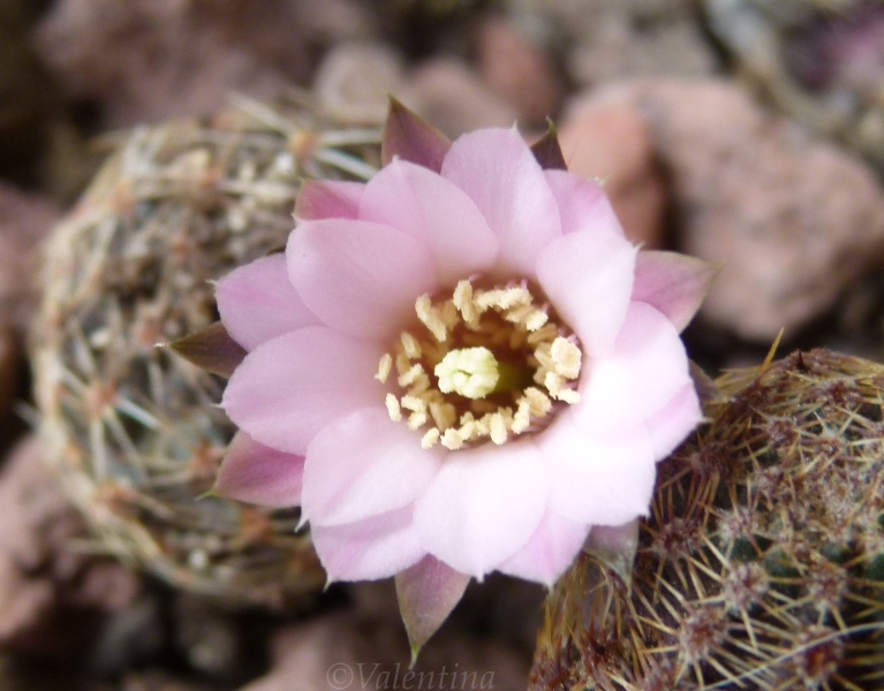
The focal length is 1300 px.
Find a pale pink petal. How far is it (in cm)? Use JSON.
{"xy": [302, 386], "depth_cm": 8.9}
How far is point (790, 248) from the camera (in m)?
0.144
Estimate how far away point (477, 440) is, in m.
0.096
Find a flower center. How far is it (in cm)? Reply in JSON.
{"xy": [481, 367], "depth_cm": 9.6}
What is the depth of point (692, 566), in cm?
8.7
